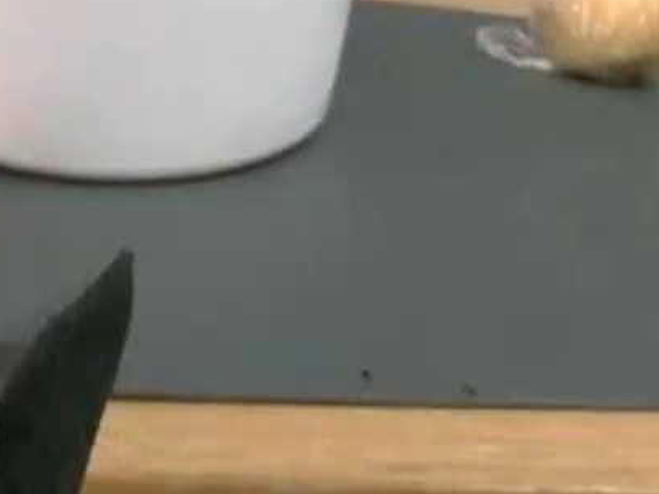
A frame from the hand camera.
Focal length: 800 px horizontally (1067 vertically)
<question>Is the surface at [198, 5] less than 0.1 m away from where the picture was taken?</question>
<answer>no</answer>
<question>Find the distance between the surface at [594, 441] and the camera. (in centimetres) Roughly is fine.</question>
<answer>22</answer>
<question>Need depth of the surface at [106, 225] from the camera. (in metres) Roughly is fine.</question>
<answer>0.28</answer>
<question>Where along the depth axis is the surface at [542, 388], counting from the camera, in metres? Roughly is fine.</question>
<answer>0.23</answer>
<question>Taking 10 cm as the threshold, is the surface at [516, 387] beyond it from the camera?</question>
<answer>yes</answer>
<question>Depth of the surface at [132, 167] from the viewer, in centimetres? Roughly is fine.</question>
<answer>30</answer>
